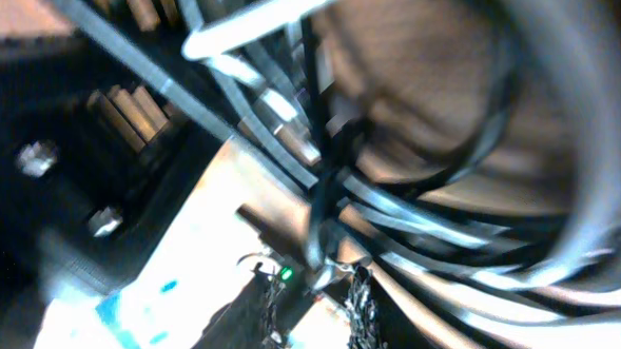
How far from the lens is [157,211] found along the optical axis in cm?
8.8

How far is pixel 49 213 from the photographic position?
7.1cm

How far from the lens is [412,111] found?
8.3cm

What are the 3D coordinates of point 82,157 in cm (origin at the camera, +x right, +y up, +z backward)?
(-5.3, 0.4, -7.8)

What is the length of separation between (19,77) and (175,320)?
983mm

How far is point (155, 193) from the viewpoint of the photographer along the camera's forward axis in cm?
8.7

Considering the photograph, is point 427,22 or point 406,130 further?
point 406,130

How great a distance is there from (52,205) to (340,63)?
0.074m

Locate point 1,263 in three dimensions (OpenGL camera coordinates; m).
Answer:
(-0.064, -0.018, -0.069)

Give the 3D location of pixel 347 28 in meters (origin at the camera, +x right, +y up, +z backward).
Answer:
(0.008, 0.033, -0.078)

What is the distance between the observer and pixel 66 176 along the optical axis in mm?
75

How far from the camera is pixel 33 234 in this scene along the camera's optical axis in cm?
6.9

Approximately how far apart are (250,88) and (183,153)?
24 mm

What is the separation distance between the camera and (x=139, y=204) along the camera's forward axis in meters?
0.087

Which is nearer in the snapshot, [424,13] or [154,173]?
[424,13]

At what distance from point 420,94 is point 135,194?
7.4 cm

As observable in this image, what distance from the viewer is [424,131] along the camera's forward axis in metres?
0.085

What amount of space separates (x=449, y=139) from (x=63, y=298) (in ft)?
0.340

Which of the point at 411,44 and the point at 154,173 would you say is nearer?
the point at 411,44

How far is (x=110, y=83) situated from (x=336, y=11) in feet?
0.173

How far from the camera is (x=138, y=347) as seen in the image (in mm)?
871
